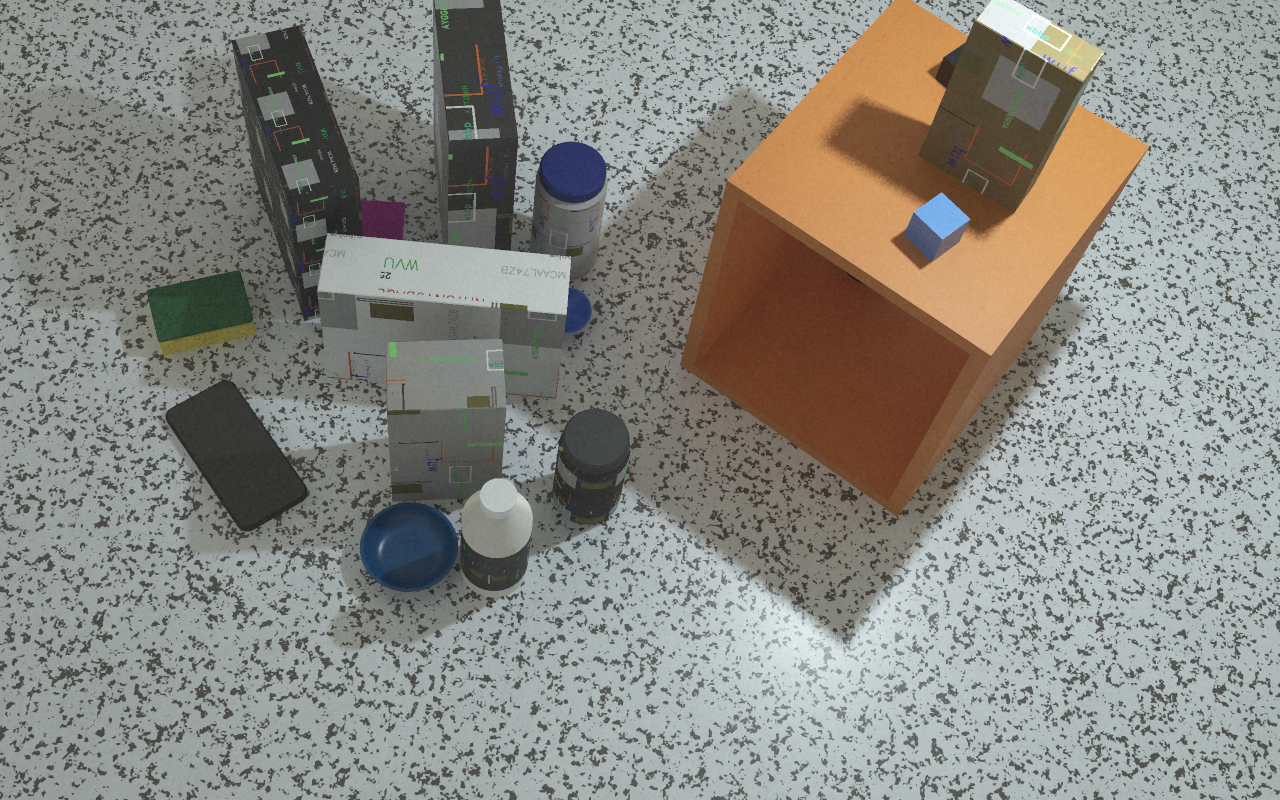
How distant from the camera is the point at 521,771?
1.366 meters

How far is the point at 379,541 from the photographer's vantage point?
4.735 ft

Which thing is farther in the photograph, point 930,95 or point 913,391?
point 913,391

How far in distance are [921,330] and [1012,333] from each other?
0.928ft

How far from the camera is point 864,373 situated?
156.9 cm

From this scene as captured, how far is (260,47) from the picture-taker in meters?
1.443

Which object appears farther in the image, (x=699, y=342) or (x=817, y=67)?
(x=817, y=67)

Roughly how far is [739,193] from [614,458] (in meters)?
0.246

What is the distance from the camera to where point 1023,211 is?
1.327m

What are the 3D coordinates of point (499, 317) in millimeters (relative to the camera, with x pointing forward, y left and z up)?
(1412, 120, 71)

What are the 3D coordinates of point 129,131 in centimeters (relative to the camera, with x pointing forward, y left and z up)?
(162.9, 50.4, 26.5)

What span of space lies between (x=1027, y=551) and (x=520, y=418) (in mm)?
481

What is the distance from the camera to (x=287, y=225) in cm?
144.0

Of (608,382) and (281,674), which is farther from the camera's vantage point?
(608,382)

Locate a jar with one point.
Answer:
(591, 466)

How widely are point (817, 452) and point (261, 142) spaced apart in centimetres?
57.2

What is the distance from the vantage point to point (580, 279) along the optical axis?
1602 mm

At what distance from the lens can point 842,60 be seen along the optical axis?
1.382 meters
